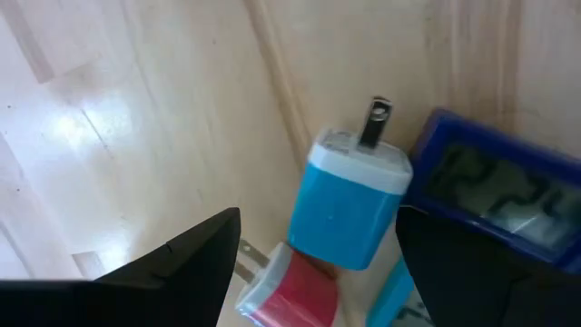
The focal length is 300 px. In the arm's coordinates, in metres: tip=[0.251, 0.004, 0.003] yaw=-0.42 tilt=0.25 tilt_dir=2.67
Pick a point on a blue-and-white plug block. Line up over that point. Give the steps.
Blue-and-white plug block: pixel (349, 204)
Where the gripper would land: (320, 217)
Error right in the image ≈ 0.011 m
Error up in the image ≈ 0.013 m
Image right, in the arm's axes = (cos(yaw), sin(yaw)) = (cos(-0.42), sin(-0.42)) = (0.913, -0.408)
Image up, in the arm's axes = (-sin(yaw), cos(yaw)) = (0.408, 0.913)
Move = error right × image right + error up × image up = 0.011 × (0.913, -0.408) + 0.013 × (0.408, 0.913) = (0.015, 0.007) m
Target = tip + move = (0.251, 0.004) + (0.015, 0.007) = (0.266, 0.011) m
Length of the move = √(0.015² + 0.007²) = 0.017 m
Lined up before the move (within 0.02 m)? 0.017 < 0.02, so yes
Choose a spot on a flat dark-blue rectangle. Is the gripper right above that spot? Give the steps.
Flat dark-blue rectangle: pixel (491, 185)
Where the gripper would land: (320, 217)
Error right in the image ≈ 0.057 m
Error up in the image ≈ 0.015 m
Image right, in the arm's axes = (cos(yaw), sin(yaw)) = (cos(-0.42), sin(-0.42)) = (0.913, -0.408)
Image up, in the arm's axes = (-sin(yaw), cos(yaw)) = (0.408, 0.913)
Move = error right × image right + error up × image up = 0.057 × (0.913, -0.408) + 0.015 × (0.408, 0.913) = (0.058, -0.010) m
Target = tip + move = (0.251, 0.004) + (0.058, -0.010) = (0.309, -0.006) m
Length of the move = √(0.058² + (-0.010)²) = 0.059 m
Lined up (within 0.02 m)? 0.059 ≥ 0.02, so no
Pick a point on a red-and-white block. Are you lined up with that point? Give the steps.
Red-and-white block: pixel (295, 291)
Where the gripper would land: (320, 217)
Error right in the image ≈ -0.009 m
Error up in the image ≈ -0.033 m
Image right, in the arm's axes = (cos(yaw), sin(yaw)) = (cos(-0.42), sin(-0.42)) = (0.913, -0.408)
Image up, in the arm's axes = (-sin(yaw), cos(yaw)) = (0.408, 0.913)
Move = error right × image right + error up × image up = -0.009 × (0.913, -0.408) + (-0.033) × (0.408, 0.913) = (-0.022, -0.026) m
Target = tip + move = (0.251, 0.004) + (-0.022, -0.026) = (0.229, -0.022) m
Length of the move = √((-0.022)² + (-0.026)²) = 0.034 m
Lined up (within 0.02 m)? 0.034 ≥ 0.02, so no
